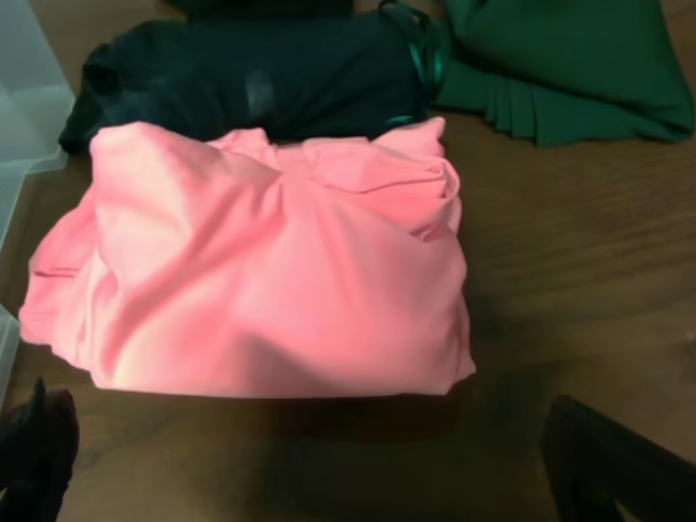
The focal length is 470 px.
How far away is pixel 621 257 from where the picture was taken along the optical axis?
0.729ft

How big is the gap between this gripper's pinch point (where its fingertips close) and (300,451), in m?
0.096

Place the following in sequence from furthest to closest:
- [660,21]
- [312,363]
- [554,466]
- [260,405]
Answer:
[660,21], [260,405], [312,363], [554,466]

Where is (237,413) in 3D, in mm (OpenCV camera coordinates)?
(-46, 63, 190)

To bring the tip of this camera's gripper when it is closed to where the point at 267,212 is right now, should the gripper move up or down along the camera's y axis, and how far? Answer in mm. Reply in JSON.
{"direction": "up", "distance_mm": 49}

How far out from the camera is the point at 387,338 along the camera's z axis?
0.466 ft

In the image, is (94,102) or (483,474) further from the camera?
(94,102)

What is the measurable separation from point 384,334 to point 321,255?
3.0cm

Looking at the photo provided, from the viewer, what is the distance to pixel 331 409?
0.190 metres

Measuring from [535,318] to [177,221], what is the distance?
154mm

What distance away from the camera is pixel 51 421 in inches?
3.23

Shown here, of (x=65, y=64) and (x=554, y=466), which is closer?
(x=554, y=466)

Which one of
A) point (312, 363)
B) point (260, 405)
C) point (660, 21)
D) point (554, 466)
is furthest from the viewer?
point (660, 21)

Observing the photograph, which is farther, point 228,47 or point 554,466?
point 228,47

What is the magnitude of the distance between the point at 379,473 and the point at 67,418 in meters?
0.121

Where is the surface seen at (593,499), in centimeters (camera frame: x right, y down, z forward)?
(4.3, 4.2, 8.7)

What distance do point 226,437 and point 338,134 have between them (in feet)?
0.503

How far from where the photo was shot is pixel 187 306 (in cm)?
13.6

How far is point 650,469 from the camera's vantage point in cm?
7.1

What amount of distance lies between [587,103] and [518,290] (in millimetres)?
125

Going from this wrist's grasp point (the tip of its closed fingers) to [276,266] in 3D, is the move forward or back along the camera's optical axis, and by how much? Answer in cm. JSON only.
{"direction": "forward", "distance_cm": 4.5}

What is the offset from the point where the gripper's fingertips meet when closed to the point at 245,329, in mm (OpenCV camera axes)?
(-22, -14, 43)

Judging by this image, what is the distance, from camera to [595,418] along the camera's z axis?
8.5 centimetres

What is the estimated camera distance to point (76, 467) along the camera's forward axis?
181 mm

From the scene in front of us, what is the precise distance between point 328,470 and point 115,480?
0.084m

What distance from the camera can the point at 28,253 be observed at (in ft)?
0.782

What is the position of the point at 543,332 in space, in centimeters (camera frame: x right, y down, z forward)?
(8.1, 3.0, 20.4)
